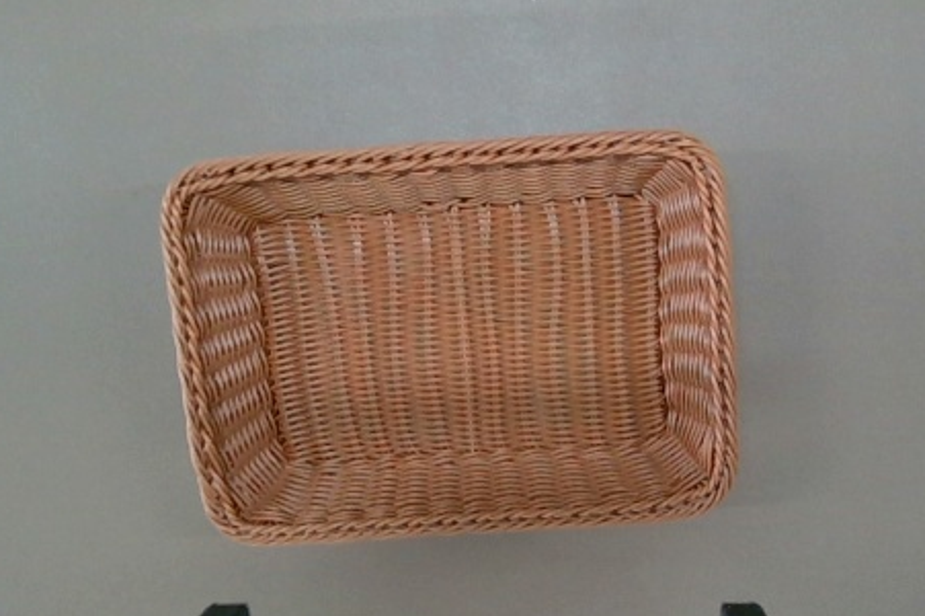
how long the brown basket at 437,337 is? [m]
It's about 0.338 m long.
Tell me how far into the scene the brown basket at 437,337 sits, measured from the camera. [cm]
54.7 cm.
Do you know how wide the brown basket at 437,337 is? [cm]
Somewhere near 24.1 cm.
